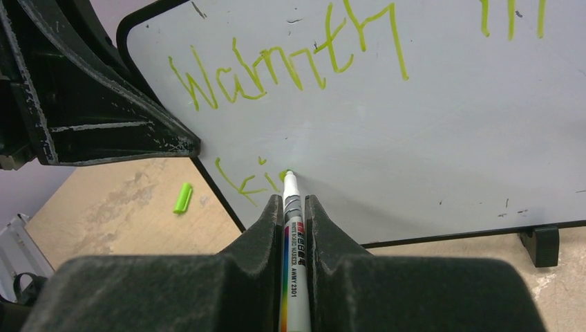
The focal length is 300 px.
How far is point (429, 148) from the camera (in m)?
0.176
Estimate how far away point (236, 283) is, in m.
0.043
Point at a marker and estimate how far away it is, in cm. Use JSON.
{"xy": [294, 319], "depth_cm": 8.1}
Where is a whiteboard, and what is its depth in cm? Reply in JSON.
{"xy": [420, 115], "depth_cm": 16.5}
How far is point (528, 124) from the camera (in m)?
0.157
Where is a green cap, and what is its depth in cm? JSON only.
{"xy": [182, 204], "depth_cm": 37.7}
